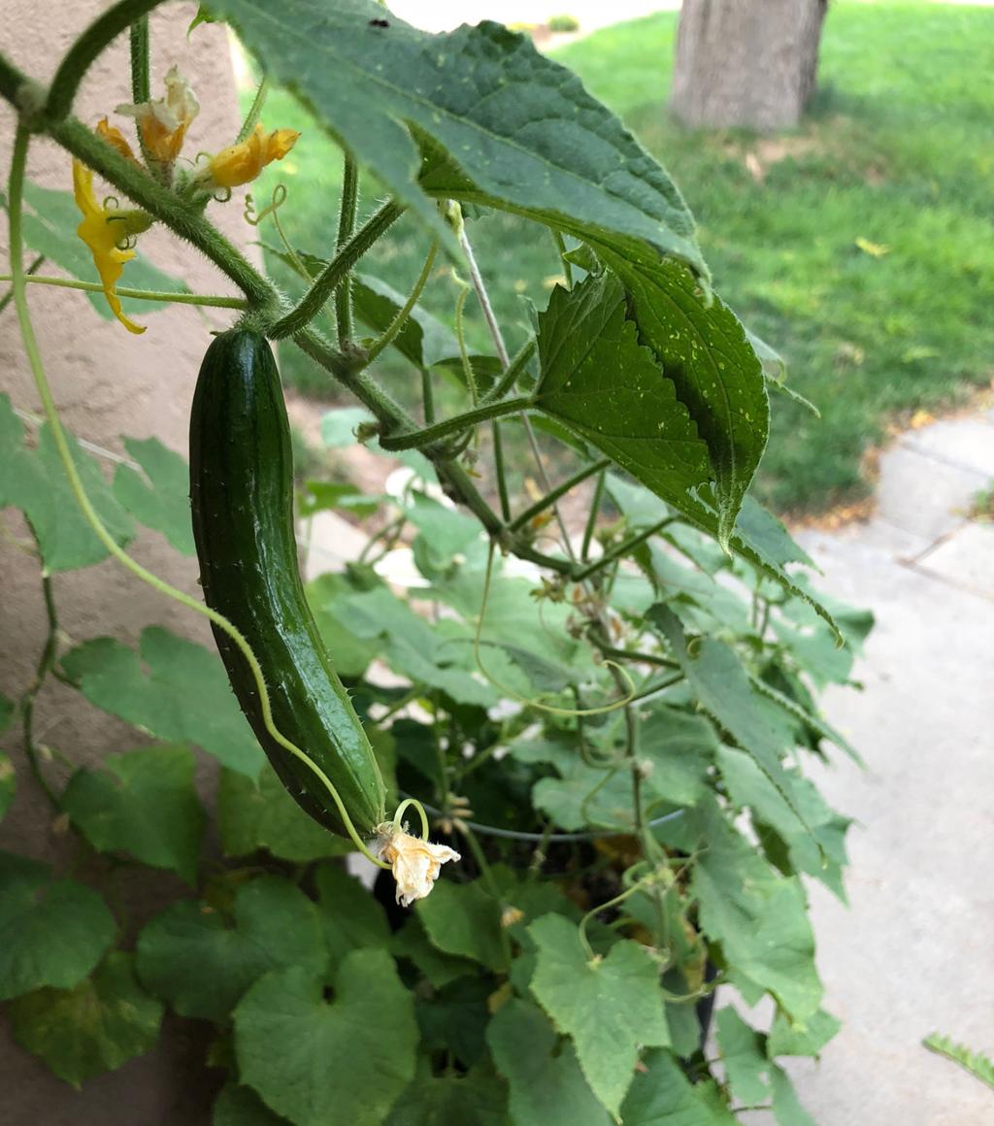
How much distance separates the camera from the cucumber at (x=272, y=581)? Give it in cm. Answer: about 53.1 centimeters
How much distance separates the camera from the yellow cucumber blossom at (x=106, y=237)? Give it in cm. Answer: about 51.6 centimeters
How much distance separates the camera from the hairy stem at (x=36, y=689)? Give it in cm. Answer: about 87.7 centimeters
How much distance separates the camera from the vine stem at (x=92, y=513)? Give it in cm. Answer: about 48.8 centimeters
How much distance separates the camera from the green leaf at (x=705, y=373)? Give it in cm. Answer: about 52.5 centimeters
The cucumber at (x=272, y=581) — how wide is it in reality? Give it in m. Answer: about 0.032 meters
